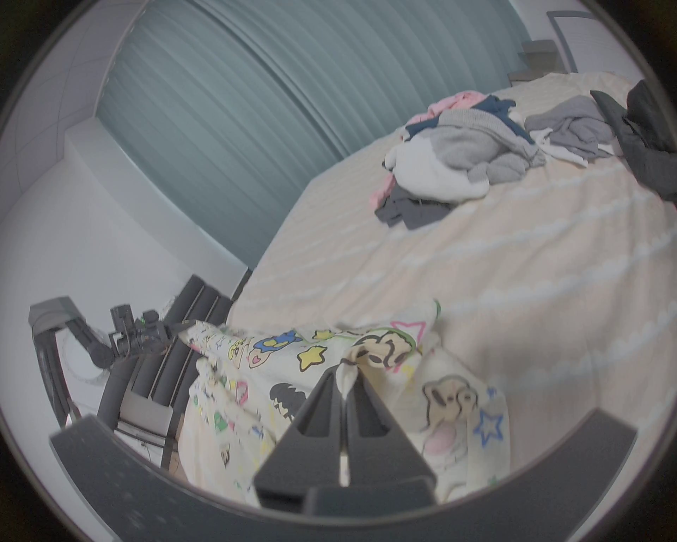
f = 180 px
What's the length of the vector from the point at (x=265, y=135) to the point at (x=246, y=232) in centimetres? Round it. Don't use digits. -> Ninety-five centimetres.
Now find how far the point at (x=405, y=283) is from the point at (x=290, y=276). Report lengths in centimetres. Round it. Don't use digits. -> Twenty-eight centimetres.
Depth of the point at (x=354, y=147) from the viewer in centimetres? Round it. Don't use digits. -> One hundred eight centimetres.
Looking at this photo, what's the depth of the point at (x=485, y=256) in centimetres? Round it. Don't use digits. -> Seventeen centimetres.
What depth does the camera see the point at (x=246, y=232) at in centimetres? Round it. Don't use digits. -> One hundred seventy centimetres.
Would you say the point at (x=405, y=283) or the point at (x=451, y=333) is farther from the camera? -> The point at (x=405, y=283).
camera distance: the point at (x=265, y=135) less than the point at (x=290, y=276)? (yes/no) -> No.
